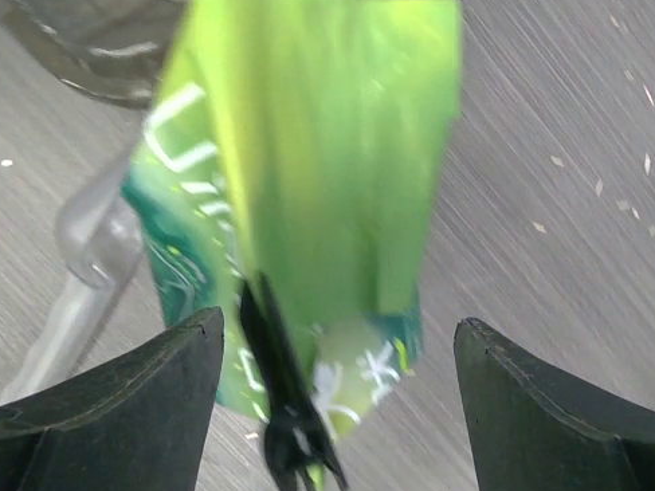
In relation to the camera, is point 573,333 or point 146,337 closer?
point 146,337

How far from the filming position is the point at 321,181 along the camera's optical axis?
0.631 ft

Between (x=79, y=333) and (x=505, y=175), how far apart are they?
0.33m

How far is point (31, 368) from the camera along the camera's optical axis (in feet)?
1.20

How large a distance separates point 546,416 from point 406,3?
16.4cm

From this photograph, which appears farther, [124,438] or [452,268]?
[452,268]

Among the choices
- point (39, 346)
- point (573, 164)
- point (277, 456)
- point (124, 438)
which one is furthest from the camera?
point (573, 164)

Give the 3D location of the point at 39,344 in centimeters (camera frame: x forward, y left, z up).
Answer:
(36.5, 19.8, -6.8)

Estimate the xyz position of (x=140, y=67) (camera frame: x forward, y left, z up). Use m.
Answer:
(0.283, 0.099, 0.094)

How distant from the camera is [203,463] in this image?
1.241 ft

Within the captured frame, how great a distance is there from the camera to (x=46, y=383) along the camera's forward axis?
0.37m

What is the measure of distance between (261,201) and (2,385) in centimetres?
29.5

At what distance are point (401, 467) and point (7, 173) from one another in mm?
350

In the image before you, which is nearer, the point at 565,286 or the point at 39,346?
the point at 39,346

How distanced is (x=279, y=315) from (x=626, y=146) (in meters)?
0.35

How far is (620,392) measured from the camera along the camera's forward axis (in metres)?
0.41

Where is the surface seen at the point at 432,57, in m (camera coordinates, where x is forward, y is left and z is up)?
(0.201, -0.040, 0.072)

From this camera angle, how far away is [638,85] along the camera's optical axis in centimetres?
40.0

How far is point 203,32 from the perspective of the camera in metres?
0.17

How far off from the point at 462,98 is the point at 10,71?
0.31 meters

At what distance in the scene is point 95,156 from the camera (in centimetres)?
36.5

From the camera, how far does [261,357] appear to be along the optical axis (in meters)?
0.17

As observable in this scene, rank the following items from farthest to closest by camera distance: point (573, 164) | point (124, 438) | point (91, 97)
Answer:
point (573, 164) > point (91, 97) > point (124, 438)
